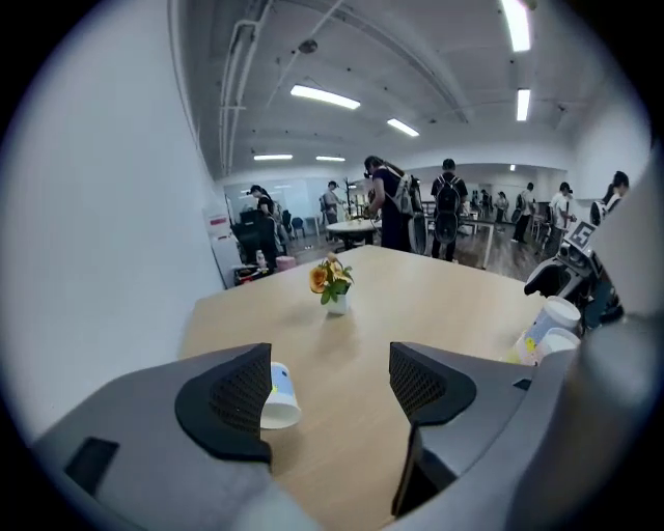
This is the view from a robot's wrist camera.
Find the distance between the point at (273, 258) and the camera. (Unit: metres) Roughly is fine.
1.9 m
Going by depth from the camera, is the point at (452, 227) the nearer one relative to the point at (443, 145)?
Yes
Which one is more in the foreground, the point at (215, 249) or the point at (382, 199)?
The point at (382, 199)
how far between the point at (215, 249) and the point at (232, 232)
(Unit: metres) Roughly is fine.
0.3 m
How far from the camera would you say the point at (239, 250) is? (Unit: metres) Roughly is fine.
1.8 m
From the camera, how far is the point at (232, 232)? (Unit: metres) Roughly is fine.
1.7 m
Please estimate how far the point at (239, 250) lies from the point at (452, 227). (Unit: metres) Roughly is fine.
3.0 m
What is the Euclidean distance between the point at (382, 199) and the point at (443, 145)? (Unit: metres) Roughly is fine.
4.6 m
